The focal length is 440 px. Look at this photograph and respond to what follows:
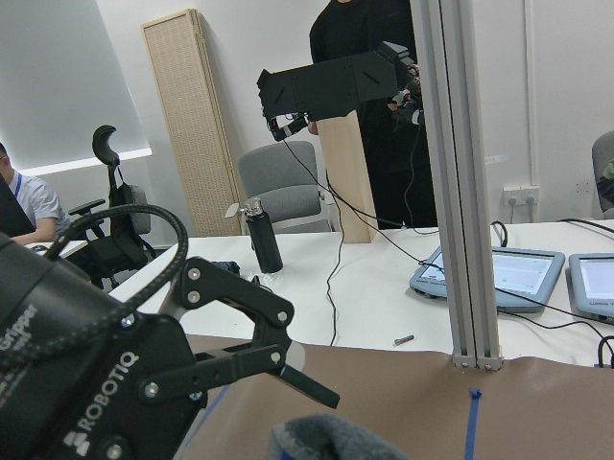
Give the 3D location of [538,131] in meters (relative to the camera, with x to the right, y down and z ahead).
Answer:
(1.151, -0.484, 2.212)

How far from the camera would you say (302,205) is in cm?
251.1

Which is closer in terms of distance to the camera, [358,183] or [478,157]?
[478,157]

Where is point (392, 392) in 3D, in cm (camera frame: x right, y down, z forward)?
(12.7, 24.7, 66.7)

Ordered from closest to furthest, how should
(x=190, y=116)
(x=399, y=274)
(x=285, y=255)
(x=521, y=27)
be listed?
(x=399, y=274) < (x=285, y=255) < (x=521, y=27) < (x=190, y=116)

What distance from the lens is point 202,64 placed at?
2.657 meters

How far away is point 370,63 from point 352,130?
0.190 meters

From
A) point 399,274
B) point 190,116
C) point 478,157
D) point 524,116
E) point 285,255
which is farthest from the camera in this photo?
point 190,116

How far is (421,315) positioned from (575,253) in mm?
417

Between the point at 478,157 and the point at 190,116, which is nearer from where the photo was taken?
the point at 478,157

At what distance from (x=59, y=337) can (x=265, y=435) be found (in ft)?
1.818

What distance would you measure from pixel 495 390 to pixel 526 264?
0.484m

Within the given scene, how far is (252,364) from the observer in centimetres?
22.1

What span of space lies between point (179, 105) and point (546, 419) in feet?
8.882

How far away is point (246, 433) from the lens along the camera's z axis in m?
0.659

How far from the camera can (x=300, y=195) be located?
2512 millimetres

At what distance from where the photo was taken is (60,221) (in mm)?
2359

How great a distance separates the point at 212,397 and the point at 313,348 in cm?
19.2

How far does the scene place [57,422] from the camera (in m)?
0.163

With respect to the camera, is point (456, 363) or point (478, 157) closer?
point (478, 157)

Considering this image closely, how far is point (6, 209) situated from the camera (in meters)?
2.006

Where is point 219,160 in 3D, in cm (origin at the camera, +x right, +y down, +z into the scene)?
(-57.7, -44.3, 288.2)

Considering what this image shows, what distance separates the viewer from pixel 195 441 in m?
0.668
